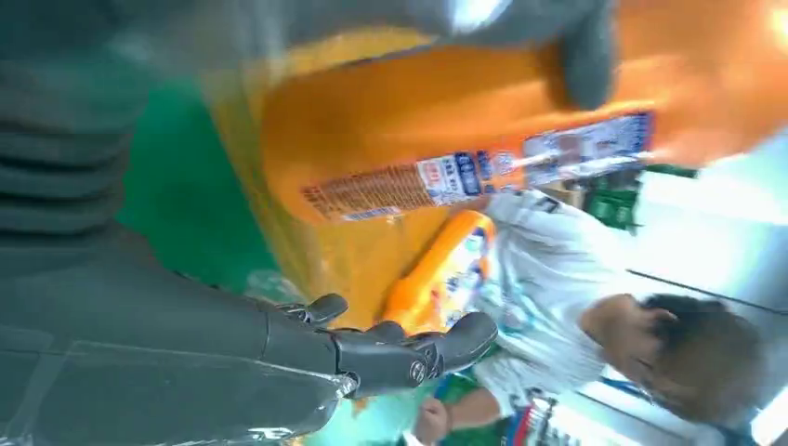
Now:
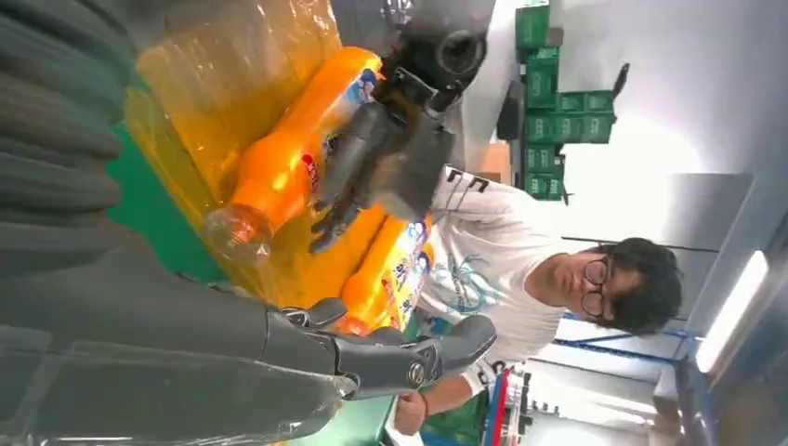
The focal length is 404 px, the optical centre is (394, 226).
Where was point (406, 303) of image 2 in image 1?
[451, 317]
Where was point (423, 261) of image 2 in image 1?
[476, 276]
